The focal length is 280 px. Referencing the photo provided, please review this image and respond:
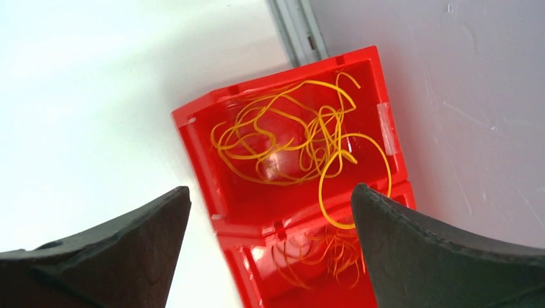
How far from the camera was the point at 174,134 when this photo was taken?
278 mm

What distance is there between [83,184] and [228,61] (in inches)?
7.34

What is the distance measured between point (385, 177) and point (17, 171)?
33.5cm

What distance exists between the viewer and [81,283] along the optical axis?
0.211ft

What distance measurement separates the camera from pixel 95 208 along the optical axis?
0.270 meters

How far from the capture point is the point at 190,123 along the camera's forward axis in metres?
0.242

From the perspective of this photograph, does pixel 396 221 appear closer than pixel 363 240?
Yes

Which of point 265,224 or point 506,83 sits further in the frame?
point 265,224

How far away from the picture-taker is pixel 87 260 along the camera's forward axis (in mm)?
66

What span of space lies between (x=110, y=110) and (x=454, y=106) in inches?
11.68

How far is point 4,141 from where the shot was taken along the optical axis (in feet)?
0.821

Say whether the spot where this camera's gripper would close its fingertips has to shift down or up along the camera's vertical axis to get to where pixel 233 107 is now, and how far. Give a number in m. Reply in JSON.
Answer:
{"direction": "up", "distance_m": 0.065}

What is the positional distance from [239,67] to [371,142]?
0.495ft

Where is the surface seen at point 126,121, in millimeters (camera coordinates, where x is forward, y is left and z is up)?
(268, 142, 34)

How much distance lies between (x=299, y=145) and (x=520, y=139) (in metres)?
0.174

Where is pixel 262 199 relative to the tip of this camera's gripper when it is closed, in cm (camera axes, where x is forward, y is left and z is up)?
(12.6, 0.9, -2.5)

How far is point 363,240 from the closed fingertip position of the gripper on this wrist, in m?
0.053

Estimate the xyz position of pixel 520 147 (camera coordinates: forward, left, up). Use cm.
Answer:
(17.0, -15.3, 0.5)

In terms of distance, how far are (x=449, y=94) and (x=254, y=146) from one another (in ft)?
0.570

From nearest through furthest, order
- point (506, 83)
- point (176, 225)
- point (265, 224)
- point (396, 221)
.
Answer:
1. point (396, 221)
2. point (176, 225)
3. point (506, 83)
4. point (265, 224)

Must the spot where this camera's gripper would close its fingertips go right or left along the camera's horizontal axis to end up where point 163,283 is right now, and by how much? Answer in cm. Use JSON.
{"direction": "left", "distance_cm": 4.3}

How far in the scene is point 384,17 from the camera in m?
0.233

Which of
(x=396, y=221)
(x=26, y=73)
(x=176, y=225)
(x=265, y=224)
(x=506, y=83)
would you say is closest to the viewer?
(x=396, y=221)

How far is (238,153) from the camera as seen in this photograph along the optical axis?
11.14 inches

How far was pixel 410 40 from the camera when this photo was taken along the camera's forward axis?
8.53 inches

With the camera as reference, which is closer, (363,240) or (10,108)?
(363,240)

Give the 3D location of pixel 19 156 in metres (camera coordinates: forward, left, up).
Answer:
(0.254, 0.234, 0.000)
